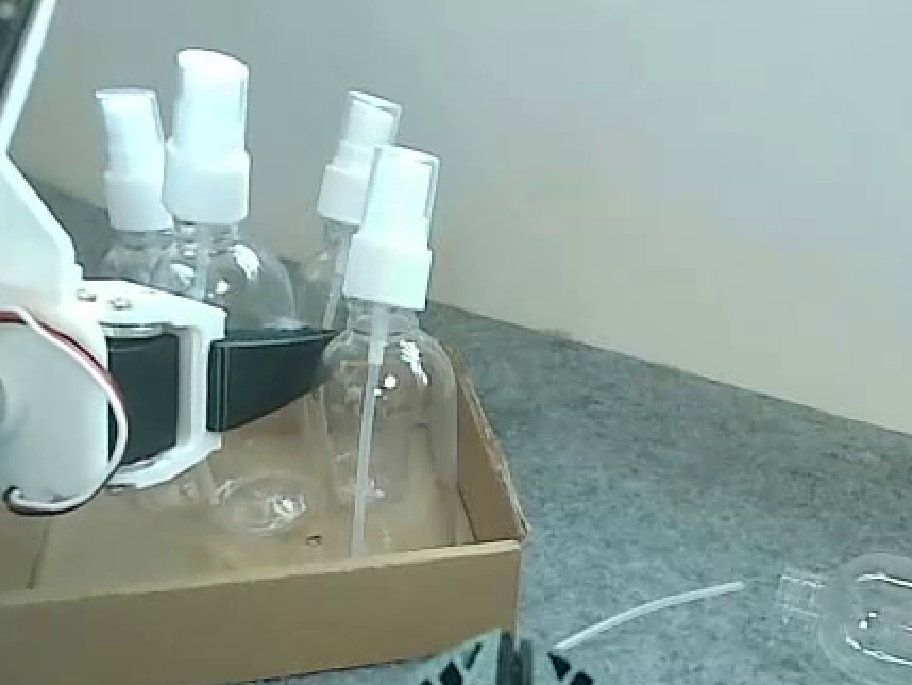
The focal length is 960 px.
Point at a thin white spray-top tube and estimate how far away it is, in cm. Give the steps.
Pixel: (132, 173)
Endpoints: (125, 87), (140, 231)
Size in the image = √((140 − 125)² + (231 − 87)²) = 145 px
Actual size ≈ 4.3 cm
Depth = focal length × actual size / size in the image = 960 × 4.3 / 145 = 28.5 cm
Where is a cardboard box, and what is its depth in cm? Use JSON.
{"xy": [73, 609], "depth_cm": 25.3}
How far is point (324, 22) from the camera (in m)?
0.496
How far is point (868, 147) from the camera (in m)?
0.407
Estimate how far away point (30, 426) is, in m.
0.219
